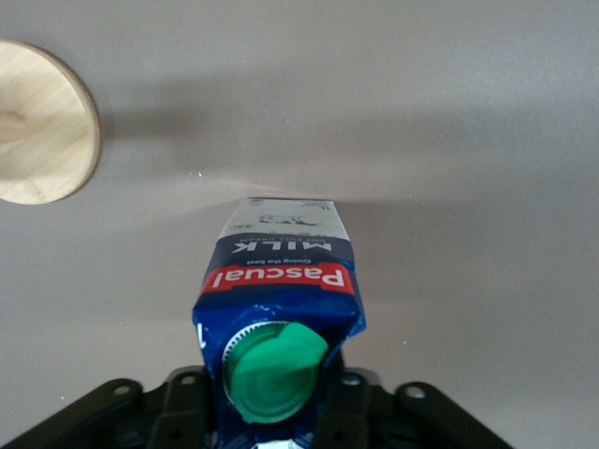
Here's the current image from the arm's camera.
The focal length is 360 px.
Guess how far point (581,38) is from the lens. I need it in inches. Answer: The depth is 10.4 in.
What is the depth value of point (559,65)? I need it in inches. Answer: Around 10.7 in.
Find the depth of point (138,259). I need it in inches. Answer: The depth is 12.6 in.
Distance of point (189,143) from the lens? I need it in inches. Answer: Somewhere near 11.5 in.
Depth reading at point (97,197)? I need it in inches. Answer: That's 12.1 in.
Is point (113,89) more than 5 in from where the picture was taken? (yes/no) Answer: Yes.
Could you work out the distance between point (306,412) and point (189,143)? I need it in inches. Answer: 9.2 in or so.
